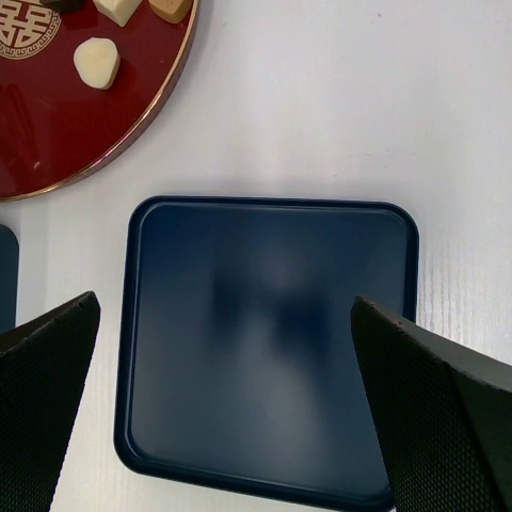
Question: To drag the dark blue lid away from the gold emblem, should I pull it leftward in the picture?
Answer: no

Question: Where should a robot be, right or left of the gold emblem, to pull it away from the side edge of the picture it's nearest?
Answer: right

Question: Treating the image as a 2D array with row 0 at the bottom, is the gold emblem in a lower-numbered row than the dark blue lid?
Answer: no

